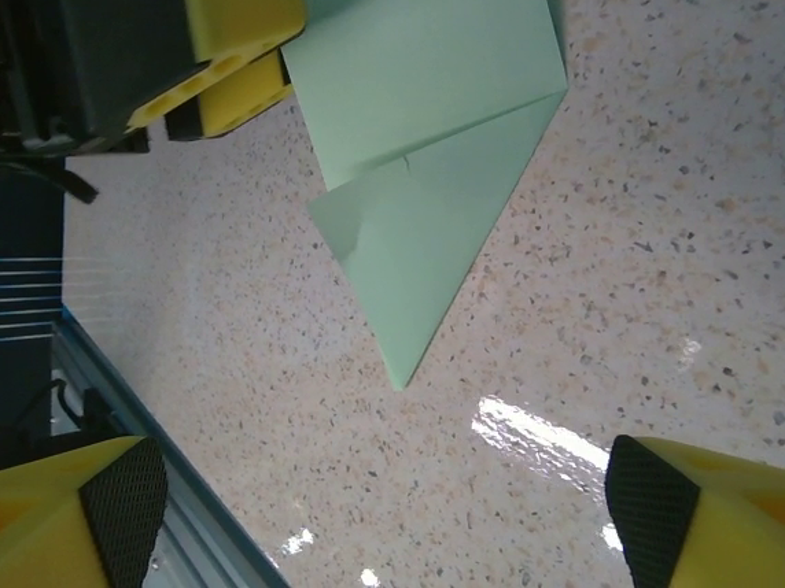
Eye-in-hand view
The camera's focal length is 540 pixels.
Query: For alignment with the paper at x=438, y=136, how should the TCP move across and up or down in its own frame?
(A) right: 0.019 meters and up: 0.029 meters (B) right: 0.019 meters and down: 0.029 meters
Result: A
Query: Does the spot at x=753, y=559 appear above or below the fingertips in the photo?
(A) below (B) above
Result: A
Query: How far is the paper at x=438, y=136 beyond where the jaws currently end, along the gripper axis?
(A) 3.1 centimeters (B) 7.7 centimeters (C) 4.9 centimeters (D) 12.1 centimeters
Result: D
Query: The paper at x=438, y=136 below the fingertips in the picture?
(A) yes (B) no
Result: B
